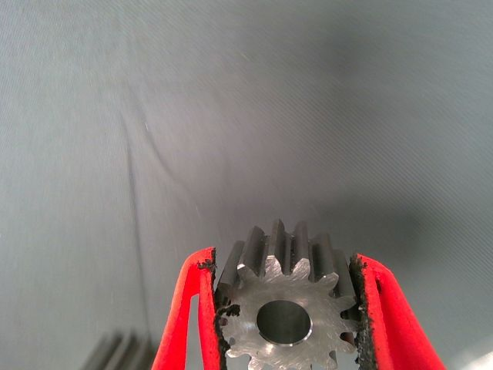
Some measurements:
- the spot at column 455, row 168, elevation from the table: 0.0 cm
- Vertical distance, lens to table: 12.3 cm
